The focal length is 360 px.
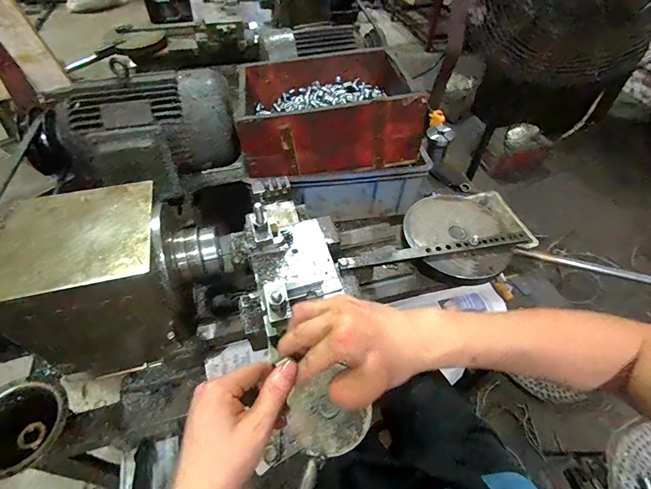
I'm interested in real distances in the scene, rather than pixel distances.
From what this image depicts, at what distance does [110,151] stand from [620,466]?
0.998 metres

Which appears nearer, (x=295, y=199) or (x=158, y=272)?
(x=158, y=272)

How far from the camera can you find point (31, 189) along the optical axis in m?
1.527

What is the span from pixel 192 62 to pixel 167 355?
101.8 centimetres

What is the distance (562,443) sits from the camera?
1163 mm

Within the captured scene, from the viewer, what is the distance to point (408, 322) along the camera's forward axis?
293 mm

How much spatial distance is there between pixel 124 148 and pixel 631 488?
997 mm

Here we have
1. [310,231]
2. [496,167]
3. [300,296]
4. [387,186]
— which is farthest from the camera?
[496,167]

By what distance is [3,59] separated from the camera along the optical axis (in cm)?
72.2

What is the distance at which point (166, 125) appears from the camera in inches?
24.78

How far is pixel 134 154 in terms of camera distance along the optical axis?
613 mm

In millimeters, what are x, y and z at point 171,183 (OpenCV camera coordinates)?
(-280, -110, 647)

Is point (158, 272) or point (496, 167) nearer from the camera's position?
point (158, 272)

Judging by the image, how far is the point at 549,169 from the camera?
2.166m

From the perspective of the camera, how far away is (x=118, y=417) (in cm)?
57.7

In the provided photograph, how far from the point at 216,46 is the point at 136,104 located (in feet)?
1.990

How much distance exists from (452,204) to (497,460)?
430 millimetres

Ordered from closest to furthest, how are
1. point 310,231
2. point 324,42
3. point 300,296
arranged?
point 300,296 < point 310,231 < point 324,42

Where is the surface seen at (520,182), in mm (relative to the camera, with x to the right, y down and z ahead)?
(1150, -363, 2100)

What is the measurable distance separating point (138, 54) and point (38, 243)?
3.479 ft

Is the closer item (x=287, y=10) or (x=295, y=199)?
(x=295, y=199)

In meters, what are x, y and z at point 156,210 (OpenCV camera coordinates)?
(-0.212, -0.043, 0.447)

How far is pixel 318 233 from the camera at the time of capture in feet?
1.838
